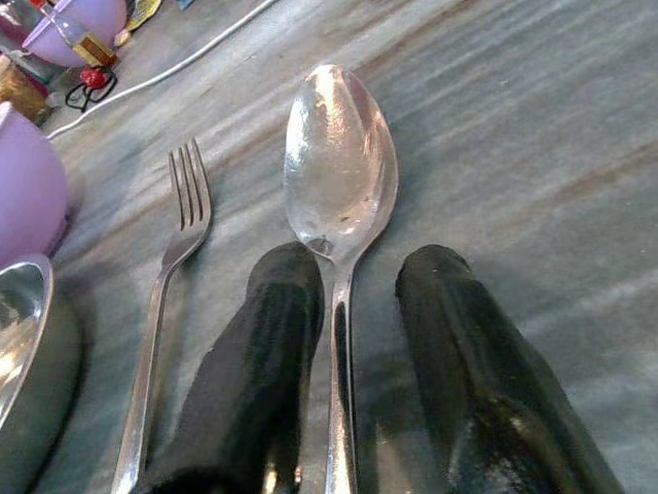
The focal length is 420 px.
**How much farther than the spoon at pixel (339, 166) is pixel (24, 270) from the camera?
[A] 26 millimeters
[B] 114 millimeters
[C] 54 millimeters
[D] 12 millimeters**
C

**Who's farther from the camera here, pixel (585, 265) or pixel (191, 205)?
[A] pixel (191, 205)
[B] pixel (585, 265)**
A

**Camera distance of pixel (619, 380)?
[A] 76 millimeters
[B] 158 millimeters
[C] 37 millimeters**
A

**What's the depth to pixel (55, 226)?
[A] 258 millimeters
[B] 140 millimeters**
A

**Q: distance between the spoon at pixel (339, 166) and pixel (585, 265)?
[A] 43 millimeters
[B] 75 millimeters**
B

